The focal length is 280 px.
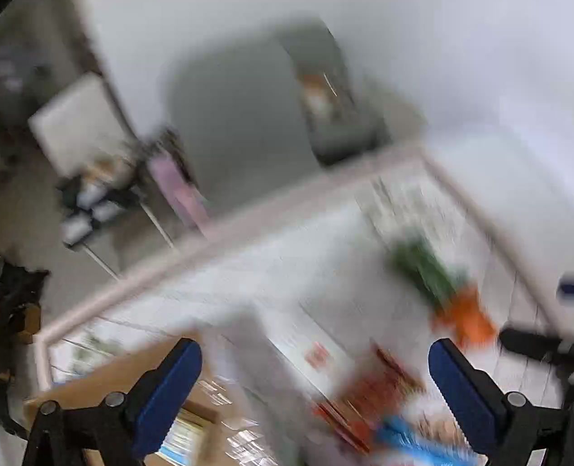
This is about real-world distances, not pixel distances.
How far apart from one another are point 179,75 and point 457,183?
0.680 metres

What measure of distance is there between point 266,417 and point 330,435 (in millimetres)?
80

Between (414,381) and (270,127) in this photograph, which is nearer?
(414,381)

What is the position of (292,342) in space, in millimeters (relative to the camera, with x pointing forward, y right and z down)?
(329, 5, 137)

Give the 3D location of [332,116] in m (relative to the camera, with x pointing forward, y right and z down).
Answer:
(0.983, 0.165, -0.446)

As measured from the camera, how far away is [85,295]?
3.892 ft

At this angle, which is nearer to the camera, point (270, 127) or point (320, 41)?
point (270, 127)

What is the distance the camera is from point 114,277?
4.012 feet

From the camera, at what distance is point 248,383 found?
30.5cm

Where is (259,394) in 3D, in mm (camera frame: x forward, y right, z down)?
(296, -37, 195)

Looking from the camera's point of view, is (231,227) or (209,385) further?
(231,227)

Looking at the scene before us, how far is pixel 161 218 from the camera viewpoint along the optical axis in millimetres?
1329

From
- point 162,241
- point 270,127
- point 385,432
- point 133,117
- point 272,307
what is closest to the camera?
point 385,432

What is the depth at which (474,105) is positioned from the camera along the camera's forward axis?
1.919 feet

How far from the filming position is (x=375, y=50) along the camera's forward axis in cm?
85.3

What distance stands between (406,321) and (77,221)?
1.181 metres

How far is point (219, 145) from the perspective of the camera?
765 mm

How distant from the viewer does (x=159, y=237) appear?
51.84 inches

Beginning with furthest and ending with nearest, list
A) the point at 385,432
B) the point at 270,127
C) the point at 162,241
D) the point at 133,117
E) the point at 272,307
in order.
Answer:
the point at 162,241 > the point at 133,117 > the point at 270,127 > the point at 272,307 > the point at 385,432

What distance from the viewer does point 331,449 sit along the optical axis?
0.247 meters

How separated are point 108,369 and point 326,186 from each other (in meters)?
0.415

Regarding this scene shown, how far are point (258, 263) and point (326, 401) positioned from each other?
8.27 inches

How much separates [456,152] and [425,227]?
0.238 metres
